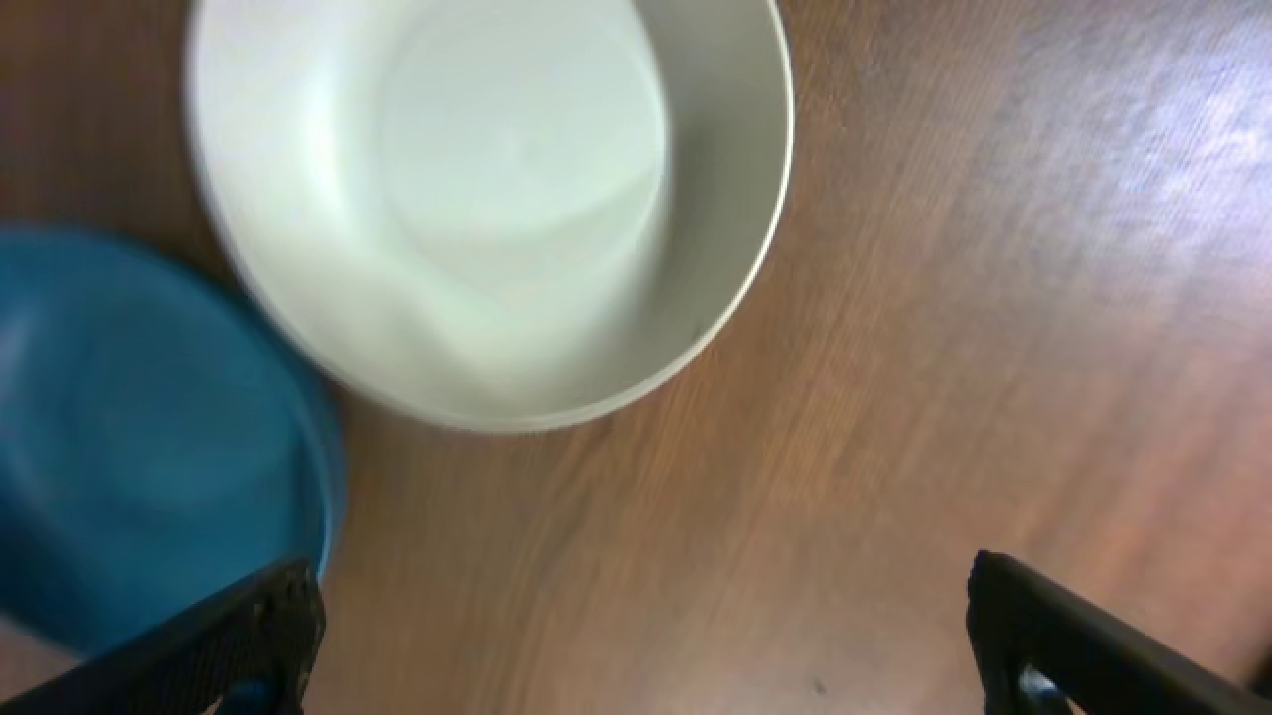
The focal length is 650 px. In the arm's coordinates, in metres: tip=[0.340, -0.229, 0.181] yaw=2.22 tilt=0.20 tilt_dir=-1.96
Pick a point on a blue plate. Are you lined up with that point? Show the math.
Blue plate: at (173, 455)
Spot straight below the gripper: (677, 328)
Gap right in the picture ≈ -0.248 m
Gap up in the picture ≈ -0.073 m
Picture right, in the arm's axes = (cos(yaw), sin(yaw)) = (cos(2.22), sin(2.22)) = (-0.605, 0.797)
Picture up, in the arm's axes = (-sin(yaw), cos(yaw)) = (-0.797, -0.605)
Move = gap right × picture right + gap up × picture up = -0.248 × (-0.605, 0.797) + (-0.073) × (-0.797, -0.605) = (0.208, -0.153) m
New position = tip + move = (0.340, -0.229) + (0.208, -0.153) = (0.548, -0.382) m
Length of the move = √(0.208² + (-0.153)²) = 0.258 m
Lined up (within 0.02 m)? 0.258 ≥ 0.02, so no
